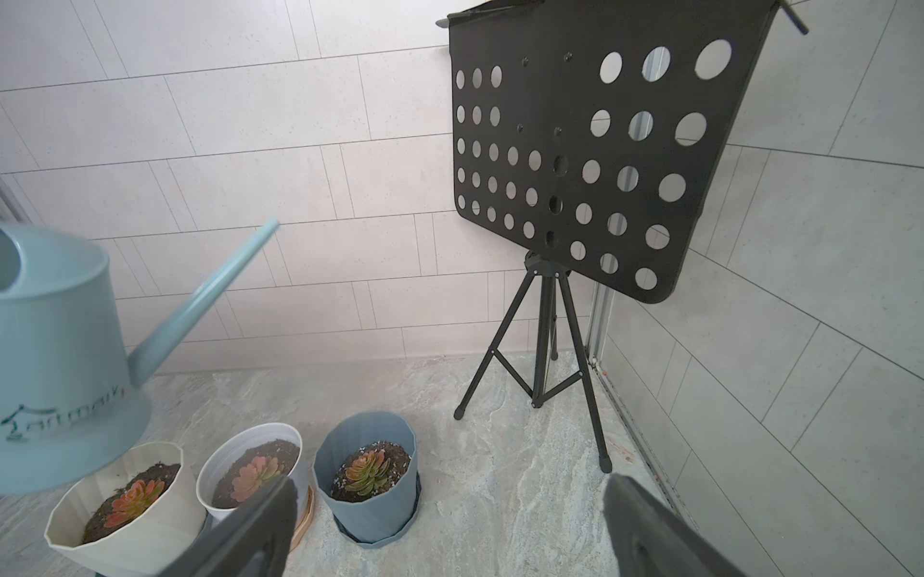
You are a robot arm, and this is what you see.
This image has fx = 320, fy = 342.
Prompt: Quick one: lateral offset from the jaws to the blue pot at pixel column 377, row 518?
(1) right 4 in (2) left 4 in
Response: 2

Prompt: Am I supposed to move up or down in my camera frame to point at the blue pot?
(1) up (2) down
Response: 2

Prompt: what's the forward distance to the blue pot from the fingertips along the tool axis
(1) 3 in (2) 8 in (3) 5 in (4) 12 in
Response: 2

